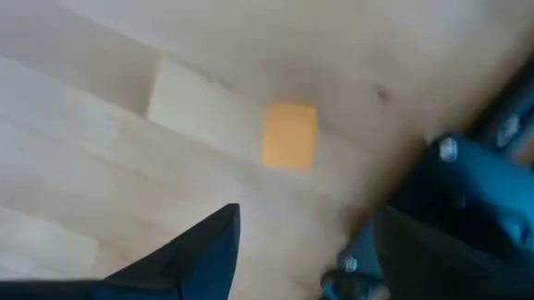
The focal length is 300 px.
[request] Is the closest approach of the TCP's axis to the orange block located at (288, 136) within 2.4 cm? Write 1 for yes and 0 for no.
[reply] 1
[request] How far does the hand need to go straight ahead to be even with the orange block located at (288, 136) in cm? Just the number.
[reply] 7.2
